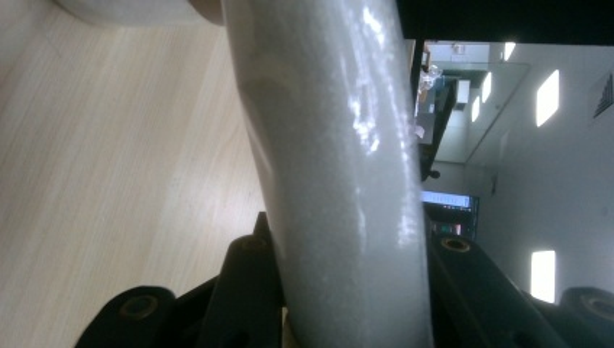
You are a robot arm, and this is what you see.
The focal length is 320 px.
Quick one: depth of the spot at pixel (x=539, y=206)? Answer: Maybe 265.5 cm.
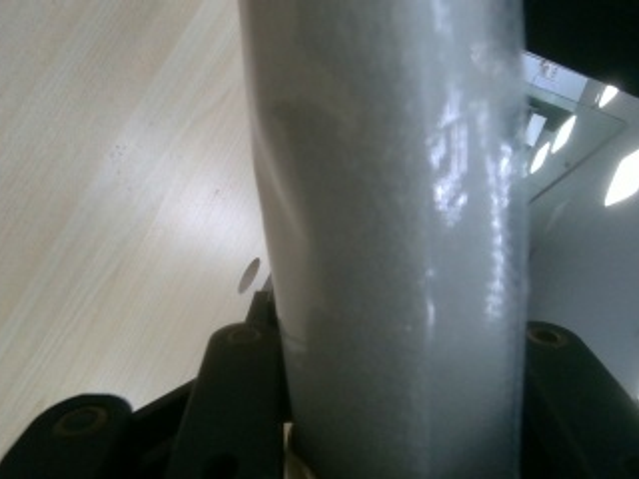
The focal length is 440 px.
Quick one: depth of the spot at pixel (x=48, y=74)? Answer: Maybe 18.2 cm.
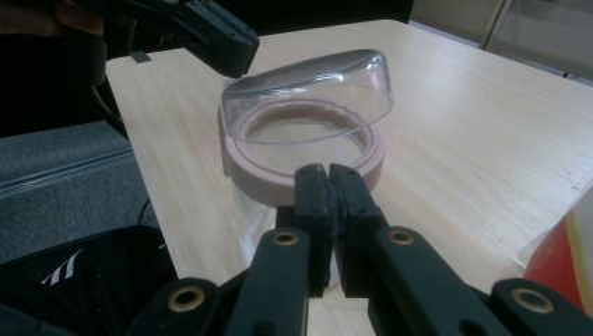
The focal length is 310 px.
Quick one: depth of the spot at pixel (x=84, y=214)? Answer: Maybe 103.0 cm.
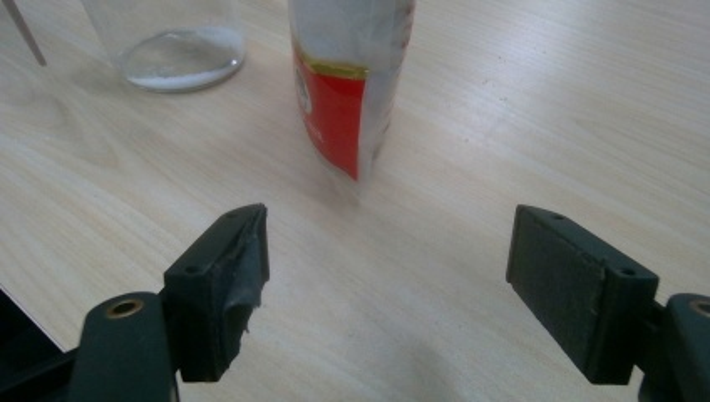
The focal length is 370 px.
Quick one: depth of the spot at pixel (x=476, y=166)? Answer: Maybe 19.5 cm.
